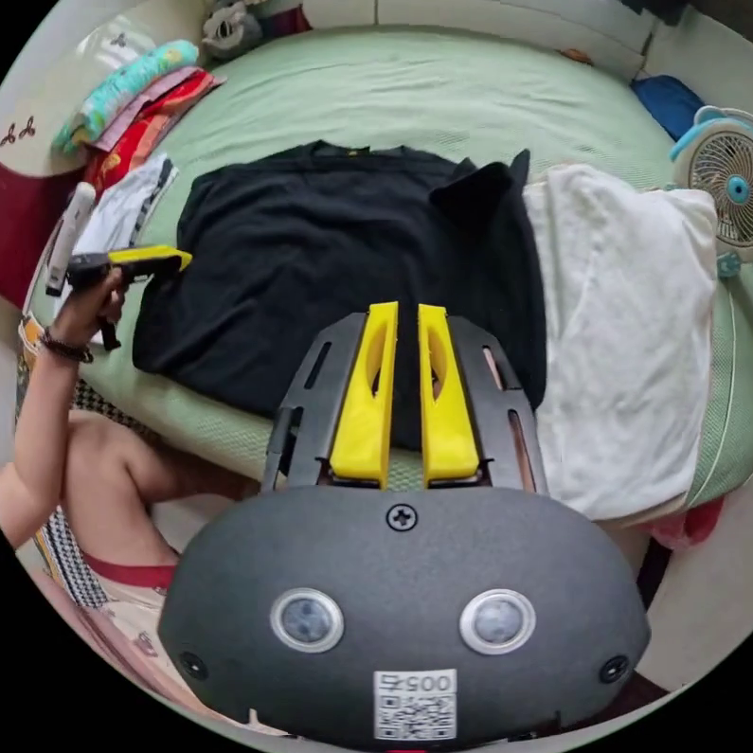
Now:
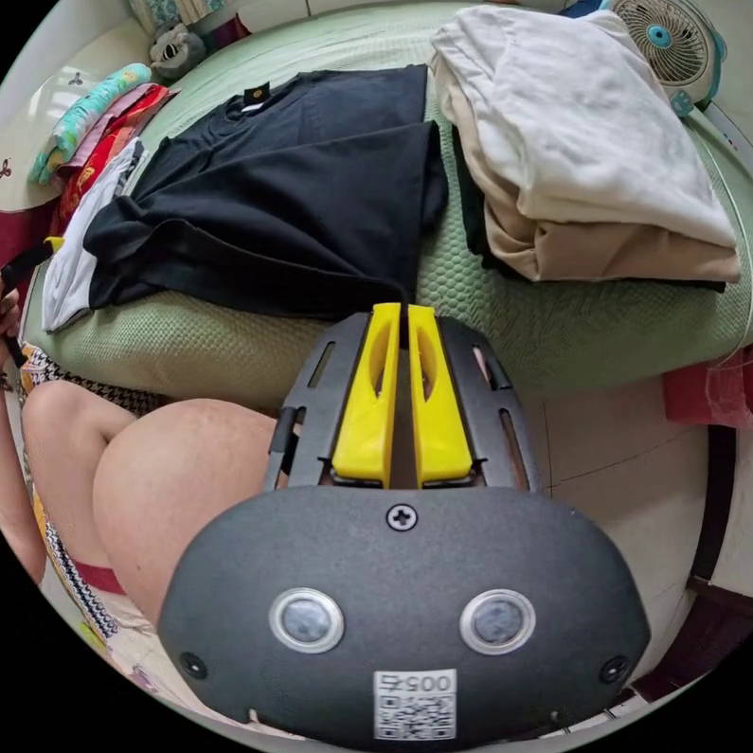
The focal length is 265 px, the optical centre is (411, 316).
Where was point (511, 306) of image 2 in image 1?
hidden
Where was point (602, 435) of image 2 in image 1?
hidden
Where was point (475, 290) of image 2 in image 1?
hidden
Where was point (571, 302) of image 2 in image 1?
hidden
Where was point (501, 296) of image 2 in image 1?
hidden
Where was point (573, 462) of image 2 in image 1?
hidden
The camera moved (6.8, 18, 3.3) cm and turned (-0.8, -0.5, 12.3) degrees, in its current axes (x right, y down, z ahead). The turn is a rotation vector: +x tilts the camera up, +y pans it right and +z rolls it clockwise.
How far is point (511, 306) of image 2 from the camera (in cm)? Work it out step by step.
Match in image 1: hidden, so can't triangulate
Estimated depth ≈ 19.4 cm
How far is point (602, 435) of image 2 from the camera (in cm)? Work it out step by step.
Match in image 1: hidden, so can't triangulate
Estimated depth ≈ 57.5 cm
